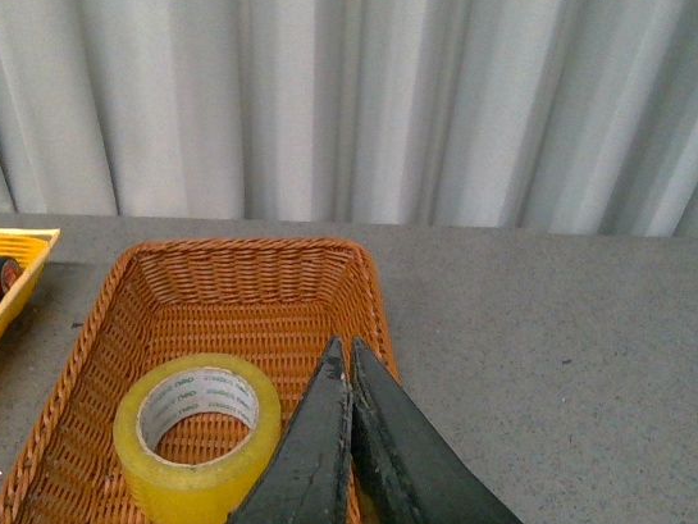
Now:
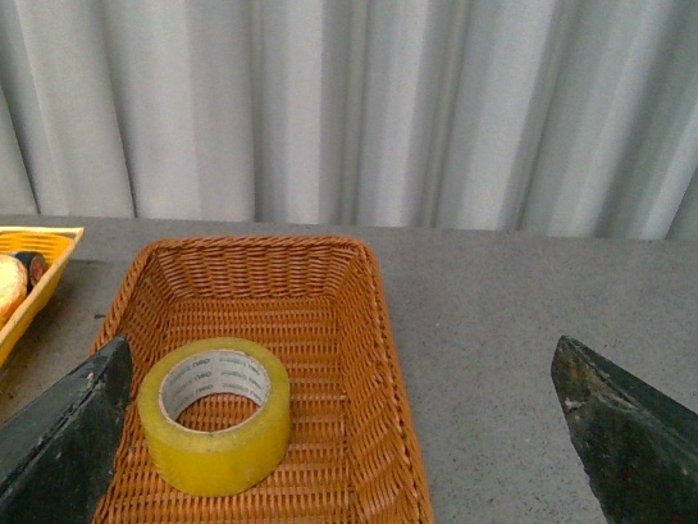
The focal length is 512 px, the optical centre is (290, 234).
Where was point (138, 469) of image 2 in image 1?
[116, 501]
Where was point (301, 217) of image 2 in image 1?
[293, 214]
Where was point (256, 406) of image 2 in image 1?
[245, 428]
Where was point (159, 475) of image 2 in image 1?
[138, 509]
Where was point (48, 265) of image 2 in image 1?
[21, 271]
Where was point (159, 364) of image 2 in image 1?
[138, 384]
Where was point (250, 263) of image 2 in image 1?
[238, 267]
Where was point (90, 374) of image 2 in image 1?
on the gripper
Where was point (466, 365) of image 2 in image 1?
[470, 377]
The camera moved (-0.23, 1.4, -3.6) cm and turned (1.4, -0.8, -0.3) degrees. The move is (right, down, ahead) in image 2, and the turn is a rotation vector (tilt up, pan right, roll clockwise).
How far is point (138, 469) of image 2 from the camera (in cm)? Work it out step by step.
In image 1: (116, 501)
Lens distortion: small
With the camera's turn undone = (116, 501) rotated by (-1.4, 0.8, 0.3) degrees = (120, 515)
Shift in y = 515 - 469 = 46 px
Pixels from centre = 515 - 234 = 281 px
Depth = (focal length × move down - pixels from centre × move ahead) / shift = (512 × 1.4 - 281 × (-3.6)) / 46 = (716.8 - (-1011.6)) / 46 = 1728.4 / 46 = 37.6 cm
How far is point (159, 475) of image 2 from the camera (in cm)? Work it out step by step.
In image 1: (138, 509)
Lens distortion: small
With the camera's turn undone = (138, 509) rotated by (-1.4, 0.8, 0.3) degrees = (142, 523)
Shift in y = 523 - 475 = 48 px
Pixels from centre = 523 - 234 = 289 px
Depth = (focal length × move down - pixels from centre × move ahead) / shift = (512 × 1.4 - 289 × (-3.6)) / 48 = (716.8 - (-1040.4)) / 48 = 1757.2 / 48 = 36.6 cm
